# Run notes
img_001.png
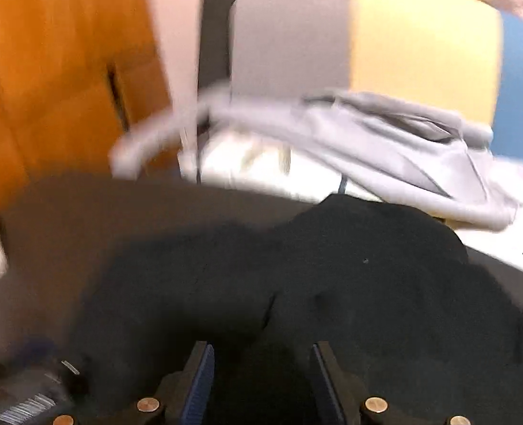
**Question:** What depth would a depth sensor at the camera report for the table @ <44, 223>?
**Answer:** 16.2 inches

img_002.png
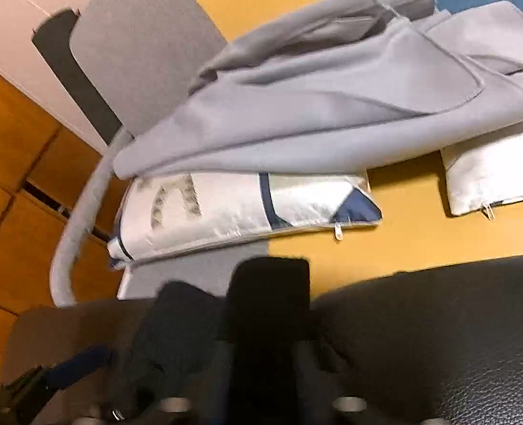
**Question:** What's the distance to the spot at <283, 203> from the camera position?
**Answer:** 13.9 inches

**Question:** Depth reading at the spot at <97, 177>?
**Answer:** 24.1 inches

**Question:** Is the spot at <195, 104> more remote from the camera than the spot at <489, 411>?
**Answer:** Yes

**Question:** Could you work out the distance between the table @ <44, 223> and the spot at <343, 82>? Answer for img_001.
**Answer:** 28.9 inches

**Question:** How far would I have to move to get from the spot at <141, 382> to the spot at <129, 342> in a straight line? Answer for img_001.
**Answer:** 1.4 inches

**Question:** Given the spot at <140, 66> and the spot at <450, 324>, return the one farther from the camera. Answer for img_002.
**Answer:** The spot at <140, 66>

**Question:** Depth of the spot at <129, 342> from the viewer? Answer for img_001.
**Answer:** 8.0 inches

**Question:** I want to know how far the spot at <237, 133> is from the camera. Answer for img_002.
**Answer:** 15.1 inches

